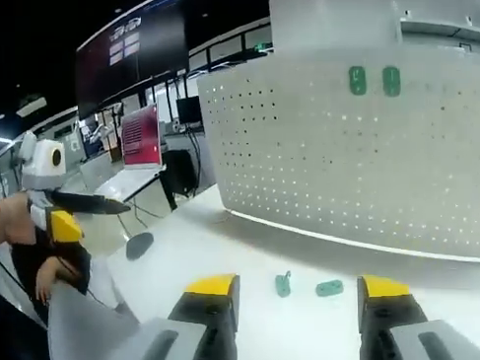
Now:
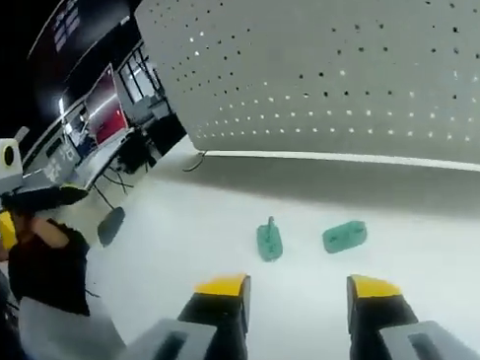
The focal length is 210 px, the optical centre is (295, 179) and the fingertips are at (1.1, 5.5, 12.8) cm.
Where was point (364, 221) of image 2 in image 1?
[344, 280]
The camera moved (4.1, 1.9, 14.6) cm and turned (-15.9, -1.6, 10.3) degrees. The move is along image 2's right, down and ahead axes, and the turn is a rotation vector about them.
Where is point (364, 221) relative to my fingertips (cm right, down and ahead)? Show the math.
Same point in image 1: (344, 280)
Lens distortion: too large to triangulate
Depth by eye ≈ 21.2 cm
Right of the camera ≈ 7.3 cm
Down from the camera ≈ 4.5 cm
Offset = (right, down, depth) - fingertips = (7.3, 4.5, 21.2) - (1.1, 5.5, 12.8) = (6.2, -1.0, 8.4) cm
Between the fingers? no
